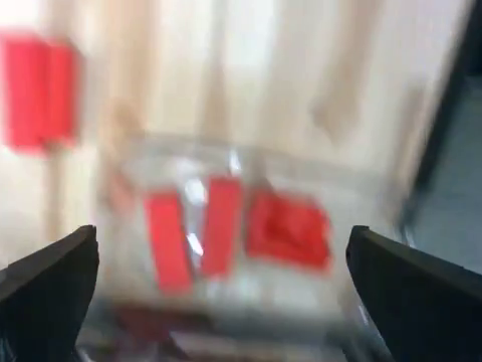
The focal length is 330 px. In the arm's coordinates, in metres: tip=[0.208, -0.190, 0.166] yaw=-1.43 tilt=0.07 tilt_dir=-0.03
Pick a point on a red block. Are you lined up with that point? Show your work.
Red block: at (163, 205)
Where the gripper would land: (205, 149)
Offset right in the image ≈ -0.037 m
Offset up in the image ≈ -0.046 m
Image right, in the arm's axes = (cos(yaw), sin(yaw)) = (cos(-1.43), sin(-1.43)) = (0.140, -0.990)
Image up, in the arm's axes = (-sin(yaw), cos(yaw)) = (0.990, 0.140)
Move = offset right × image right + offset up × image up = -0.037 × (0.140, -0.990) + (-0.046) × (0.990, 0.140) = (-0.051, 0.030) m
Target = tip + move = (0.208, -0.190) + (-0.051, 0.030) = (0.157, -0.160) m
Distance to move = √((-0.051)² + 0.030²) = 0.059 m
Lined up (within 0.02 m)? 0.059 ≥ 0.02, so no
